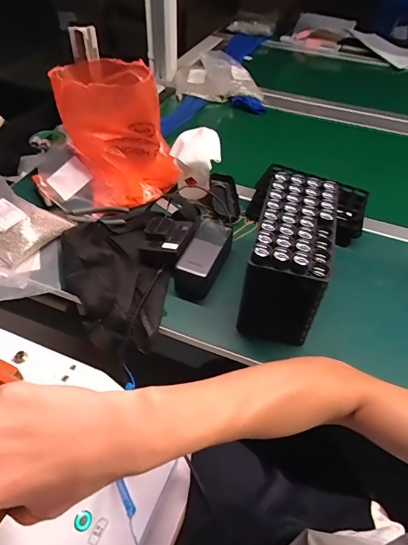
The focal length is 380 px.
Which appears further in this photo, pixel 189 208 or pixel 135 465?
pixel 189 208

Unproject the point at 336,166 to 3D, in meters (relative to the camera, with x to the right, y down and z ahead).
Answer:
(0.398, -0.318, 1.153)

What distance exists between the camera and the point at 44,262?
62.5cm

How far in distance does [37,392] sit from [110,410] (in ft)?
0.161

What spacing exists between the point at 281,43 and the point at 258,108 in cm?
45.8

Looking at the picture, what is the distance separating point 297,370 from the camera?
36.3cm

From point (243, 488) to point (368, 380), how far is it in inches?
11.84

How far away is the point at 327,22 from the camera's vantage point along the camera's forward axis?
1239 millimetres

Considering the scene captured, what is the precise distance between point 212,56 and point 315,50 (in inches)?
16.66

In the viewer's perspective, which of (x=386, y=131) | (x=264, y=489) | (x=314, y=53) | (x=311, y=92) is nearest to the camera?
(x=264, y=489)

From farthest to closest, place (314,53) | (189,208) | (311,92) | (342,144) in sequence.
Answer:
(311,92) > (314,53) > (342,144) > (189,208)

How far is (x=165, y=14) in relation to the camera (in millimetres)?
1006

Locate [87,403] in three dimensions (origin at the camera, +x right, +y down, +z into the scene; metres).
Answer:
(-0.078, 0.088, 0.256)

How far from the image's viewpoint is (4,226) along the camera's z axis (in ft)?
2.015

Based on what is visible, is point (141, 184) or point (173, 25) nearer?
point (141, 184)

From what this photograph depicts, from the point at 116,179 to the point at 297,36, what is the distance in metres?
0.974

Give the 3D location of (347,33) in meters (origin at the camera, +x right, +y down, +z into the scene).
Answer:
(0.447, -0.745, 1.194)

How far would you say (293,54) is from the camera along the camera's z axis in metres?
1.290

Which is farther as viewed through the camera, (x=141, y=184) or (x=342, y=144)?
(x=342, y=144)

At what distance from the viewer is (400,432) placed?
33.8cm

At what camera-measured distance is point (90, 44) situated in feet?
2.200

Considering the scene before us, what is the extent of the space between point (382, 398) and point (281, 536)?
0.288 metres

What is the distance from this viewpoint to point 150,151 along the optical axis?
67.1 cm
